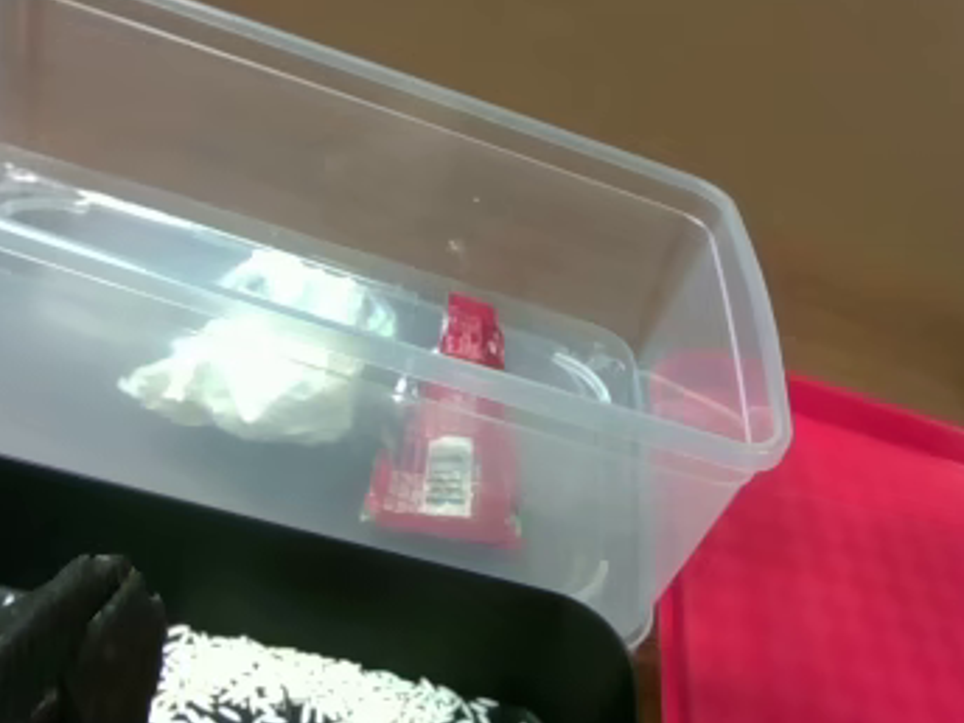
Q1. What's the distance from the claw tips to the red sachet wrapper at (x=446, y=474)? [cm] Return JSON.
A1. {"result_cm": 16.8}

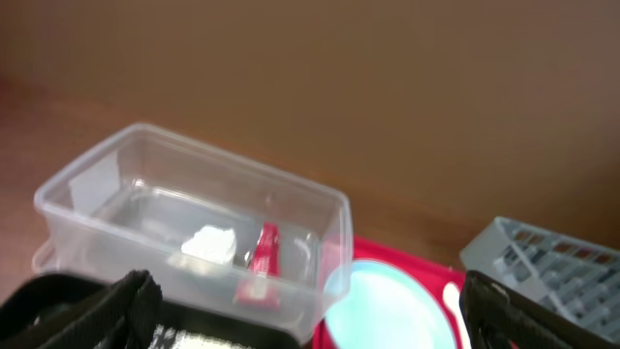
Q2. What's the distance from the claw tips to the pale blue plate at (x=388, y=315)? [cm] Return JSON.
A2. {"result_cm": 38.6}

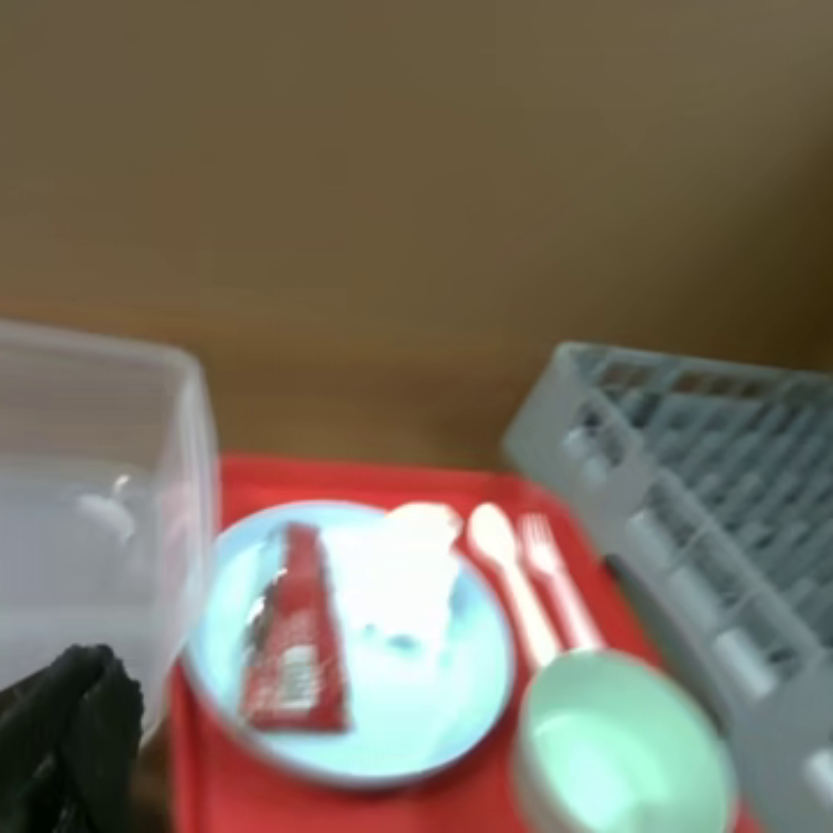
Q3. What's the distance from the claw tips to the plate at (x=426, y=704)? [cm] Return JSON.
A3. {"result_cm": 33.9}

